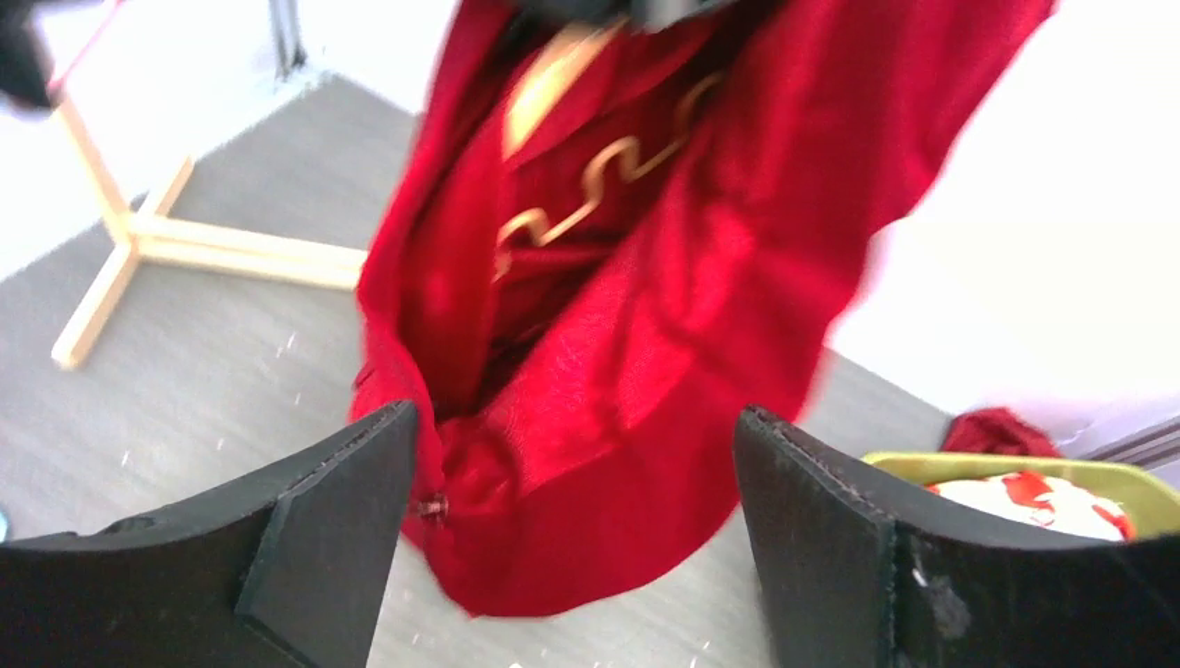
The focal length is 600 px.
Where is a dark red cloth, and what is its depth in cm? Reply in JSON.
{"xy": [990, 432], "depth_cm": 72.2}
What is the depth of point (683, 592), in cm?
55.1
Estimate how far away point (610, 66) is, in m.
0.17
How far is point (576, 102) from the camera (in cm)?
17.4
